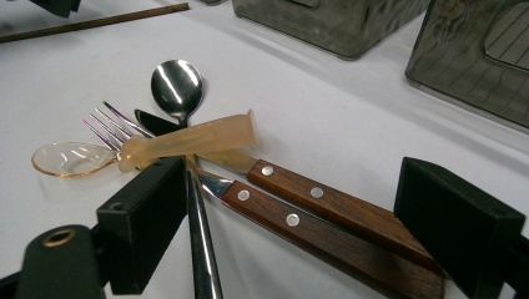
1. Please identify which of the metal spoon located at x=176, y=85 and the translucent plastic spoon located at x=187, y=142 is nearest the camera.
the translucent plastic spoon
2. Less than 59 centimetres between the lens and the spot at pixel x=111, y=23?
yep
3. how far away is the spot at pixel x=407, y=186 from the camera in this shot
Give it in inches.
3.5 inches
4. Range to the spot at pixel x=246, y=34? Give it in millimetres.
252 millimetres
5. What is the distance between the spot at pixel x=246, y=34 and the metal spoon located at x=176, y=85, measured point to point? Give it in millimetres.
97 millimetres
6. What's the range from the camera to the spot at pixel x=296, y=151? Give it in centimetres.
15.6 centimetres
